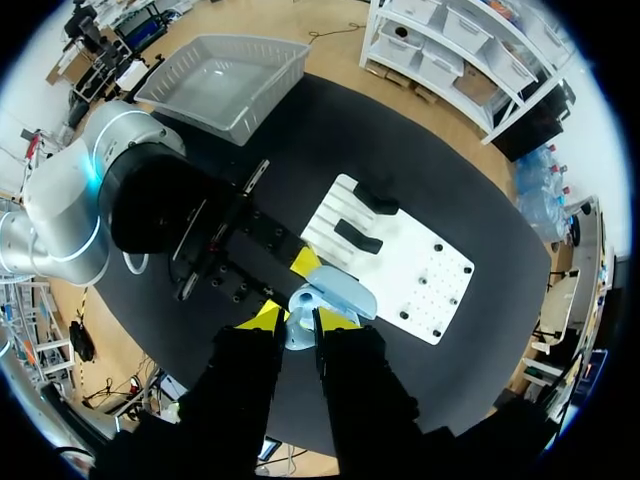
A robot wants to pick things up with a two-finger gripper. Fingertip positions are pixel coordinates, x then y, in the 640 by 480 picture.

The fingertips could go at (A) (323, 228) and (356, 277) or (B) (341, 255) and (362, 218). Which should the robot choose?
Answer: B

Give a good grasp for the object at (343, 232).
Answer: [[347, 251], [362, 225]]

